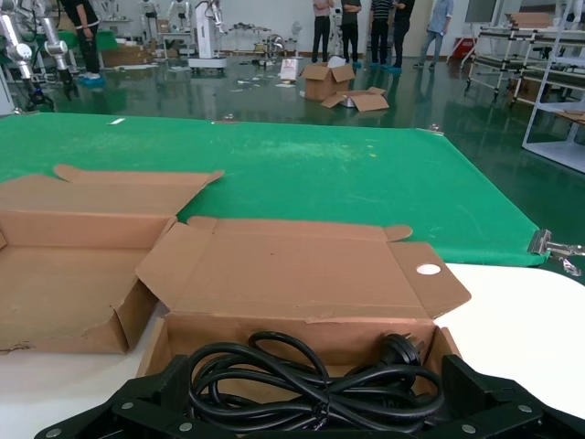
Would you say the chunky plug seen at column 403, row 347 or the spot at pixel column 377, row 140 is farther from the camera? the spot at pixel column 377, row 140
